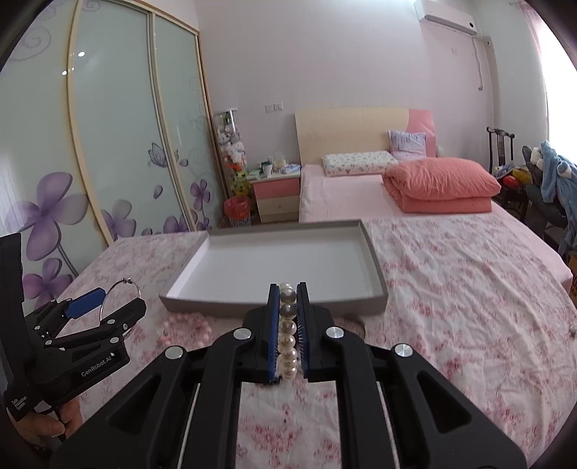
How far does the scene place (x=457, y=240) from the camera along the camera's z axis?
34.7 cm

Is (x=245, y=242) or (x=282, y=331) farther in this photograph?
(x=245, y=242)

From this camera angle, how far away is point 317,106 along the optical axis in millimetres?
1940

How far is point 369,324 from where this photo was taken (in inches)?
9.60

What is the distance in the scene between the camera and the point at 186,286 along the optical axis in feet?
1.157

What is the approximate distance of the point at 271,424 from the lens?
15.4cm

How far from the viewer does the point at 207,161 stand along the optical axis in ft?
6.668

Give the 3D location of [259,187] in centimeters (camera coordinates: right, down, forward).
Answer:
(-26.5, -43.9, 204.1)

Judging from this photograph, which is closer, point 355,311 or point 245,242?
point 355,311

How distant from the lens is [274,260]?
38.9 centimetres

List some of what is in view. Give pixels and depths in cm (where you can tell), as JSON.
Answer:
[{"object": "bed", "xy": [469, 289], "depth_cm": 24.4}, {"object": "pearl bracelet", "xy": [287, 334]}]

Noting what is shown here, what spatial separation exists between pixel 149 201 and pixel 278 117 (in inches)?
58.36

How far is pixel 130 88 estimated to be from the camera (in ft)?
2.997

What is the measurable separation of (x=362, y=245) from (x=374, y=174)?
4.964 feet

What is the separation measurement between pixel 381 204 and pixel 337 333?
1313 millimetres

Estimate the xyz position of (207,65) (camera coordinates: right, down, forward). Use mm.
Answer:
(-860, -1793, 1753)

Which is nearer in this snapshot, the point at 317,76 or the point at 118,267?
the point at 118,267

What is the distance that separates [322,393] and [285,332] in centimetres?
13.0
